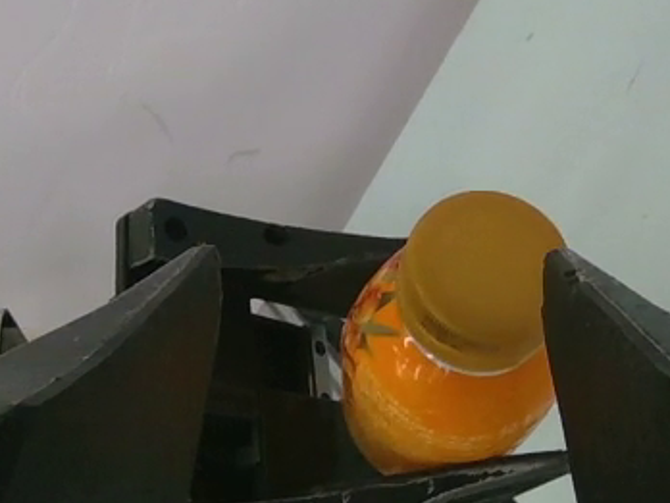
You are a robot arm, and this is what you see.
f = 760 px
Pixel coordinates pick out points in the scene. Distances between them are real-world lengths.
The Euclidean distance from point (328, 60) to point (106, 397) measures 72.9 cm.
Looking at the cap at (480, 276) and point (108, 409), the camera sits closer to point (108, 409).
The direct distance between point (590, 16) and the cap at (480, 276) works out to 54.1 cm.
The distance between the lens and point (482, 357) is 18.2 cm.
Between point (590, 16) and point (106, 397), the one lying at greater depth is point (590, 16).
